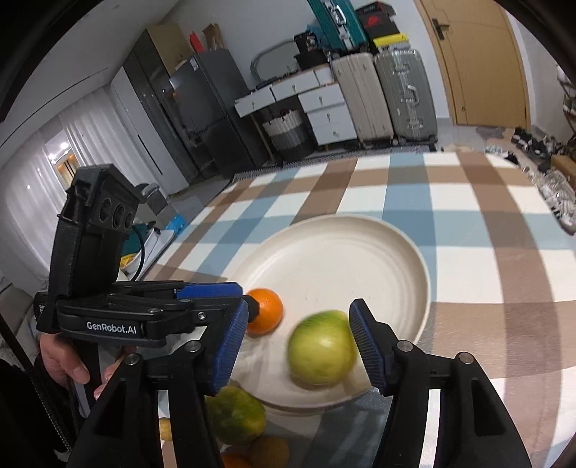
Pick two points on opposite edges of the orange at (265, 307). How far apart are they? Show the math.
True size ≈ 4.3 cm
Edges: (265, 335), (266, 288)
Size in pixels = √((266 - 265)² + (335 - 288)²) = 47 px
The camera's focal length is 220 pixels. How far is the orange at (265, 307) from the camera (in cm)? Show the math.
Distance = focal length · true size / size in pixels = 220 · 4.3 / 47 = 20.1 cm
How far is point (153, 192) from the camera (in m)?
1.606
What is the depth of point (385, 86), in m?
1.195
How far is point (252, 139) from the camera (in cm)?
207.1
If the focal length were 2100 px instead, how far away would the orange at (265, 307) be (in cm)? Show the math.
Distance = focal length · true size / size in pixels = 2100 · 4.3 / 47 = 192.1 cm
